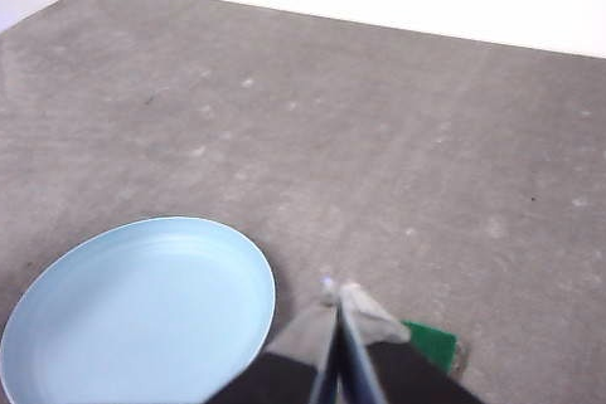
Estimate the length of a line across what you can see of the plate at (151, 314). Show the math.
True size ≈ 19.4 cm
Edge pixels: (6, 323), (274, 305)
Size in the image = sqrt((274 - 6)^2 + (323 - 305)^2) = 269 px
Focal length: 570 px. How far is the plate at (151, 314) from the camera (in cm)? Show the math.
Distance from the camera = focal length * true size / size in the image = 570 * 19.4 / 269 = 41.1 cm
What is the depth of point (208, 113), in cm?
67.4
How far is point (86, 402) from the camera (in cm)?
39.6
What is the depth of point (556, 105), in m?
0.646
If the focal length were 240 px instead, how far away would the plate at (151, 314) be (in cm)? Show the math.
Distance from the camera = focal length * true size / size in the image = 240 * 19.4 / 269 = 17.3 cm
